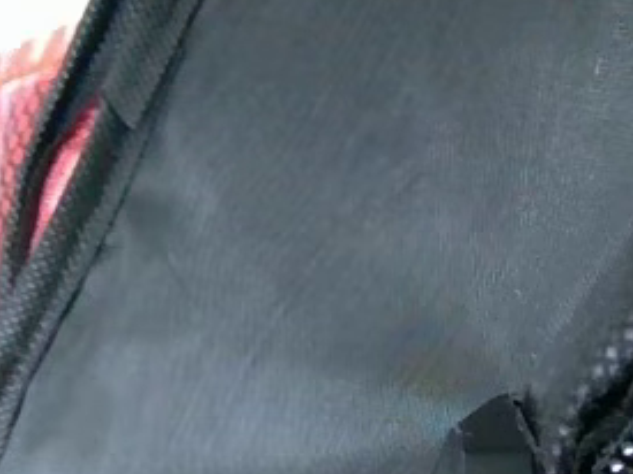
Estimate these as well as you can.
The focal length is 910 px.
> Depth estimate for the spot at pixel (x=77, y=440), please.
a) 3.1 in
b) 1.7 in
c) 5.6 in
c) 5.6 in
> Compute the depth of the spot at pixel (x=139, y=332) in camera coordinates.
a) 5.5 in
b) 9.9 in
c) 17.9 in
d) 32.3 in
a) 5.5 in
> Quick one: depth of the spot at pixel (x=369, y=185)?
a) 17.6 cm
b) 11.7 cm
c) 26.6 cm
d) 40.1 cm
b) 11.7 cm
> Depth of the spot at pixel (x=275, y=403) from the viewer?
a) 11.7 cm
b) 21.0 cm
a) 11.7 cm
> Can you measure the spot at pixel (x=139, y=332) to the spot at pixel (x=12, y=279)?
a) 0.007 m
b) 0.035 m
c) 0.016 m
b) 0.035 m
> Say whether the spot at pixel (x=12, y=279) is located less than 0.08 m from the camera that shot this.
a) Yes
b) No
b) No
